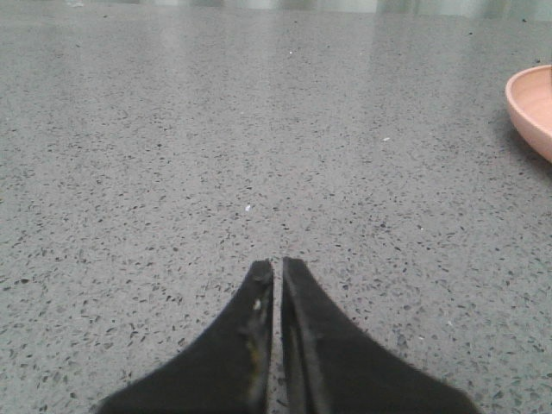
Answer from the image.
(1) Is point x=392, y=141 or point x=68, y=383 the nearer one?
a: point x=392, y=141 b: point x=68, y=383
Solution: b
(2) Taking 0.8 m as the threshold, is point x=109, y=99 beyond it from the camera?
a: Yes b: No
Solution: b
(3) Along the viewing direction, how far away is point x=154, y=323?
a: 0.16 m b: 0.29 m c: 0.05 m d: 0.09 m
Solution: a
(4) Looking at this photo, what's the depth of point x=257, y=187?
a: 0.15 m b: 0.24 m c: 0.38 m
Solution: b
(5) distance from camera to point x=35, y=134?
a: 1.35 m b: 0.48 m c: 0.81 m d: 0.29 m
Solution: d
(6) How far apart are point x=68, y=383 and point x=392, y=141 in real space, point to point?
a: 1.07 m b: 0.23 m c: 0.50 m
Solution: b
